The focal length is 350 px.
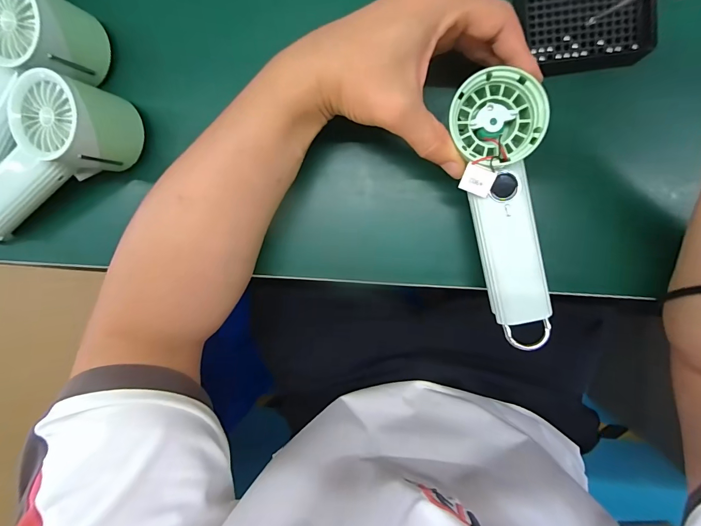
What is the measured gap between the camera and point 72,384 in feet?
0.783

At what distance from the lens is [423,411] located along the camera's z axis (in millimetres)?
373

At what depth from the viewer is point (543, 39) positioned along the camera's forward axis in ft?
0.851

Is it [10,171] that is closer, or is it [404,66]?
[404,66]

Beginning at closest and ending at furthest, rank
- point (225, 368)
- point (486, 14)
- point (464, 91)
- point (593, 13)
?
point (486, 14), point (464, 91), point (593, 13), point (225, 368)

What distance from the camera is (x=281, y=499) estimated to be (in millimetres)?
246

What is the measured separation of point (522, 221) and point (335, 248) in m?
0.150

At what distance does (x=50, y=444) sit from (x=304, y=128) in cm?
25.6

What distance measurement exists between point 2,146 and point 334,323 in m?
0.441

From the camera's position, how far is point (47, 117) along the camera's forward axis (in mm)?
251

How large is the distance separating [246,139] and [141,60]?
0.203 meters

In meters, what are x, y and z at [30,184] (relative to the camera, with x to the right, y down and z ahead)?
(-0.261, -0.064, 0.282)

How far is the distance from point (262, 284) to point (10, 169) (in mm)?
301

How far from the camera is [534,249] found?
9.74 inches

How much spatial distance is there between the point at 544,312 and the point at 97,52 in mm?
410

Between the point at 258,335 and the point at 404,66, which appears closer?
the point at 404,66

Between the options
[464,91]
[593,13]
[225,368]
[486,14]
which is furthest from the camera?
[225,368]

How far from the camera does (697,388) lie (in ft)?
0.878

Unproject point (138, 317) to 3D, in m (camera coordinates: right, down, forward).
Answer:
(-0.155, 0.039, 0.252)

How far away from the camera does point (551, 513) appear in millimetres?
232

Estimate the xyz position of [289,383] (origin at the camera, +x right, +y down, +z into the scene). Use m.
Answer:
(-0.095, 0.189, 0.541)

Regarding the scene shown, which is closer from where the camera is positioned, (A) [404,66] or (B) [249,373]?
(A) [404,66]

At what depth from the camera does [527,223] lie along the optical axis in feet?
0.808
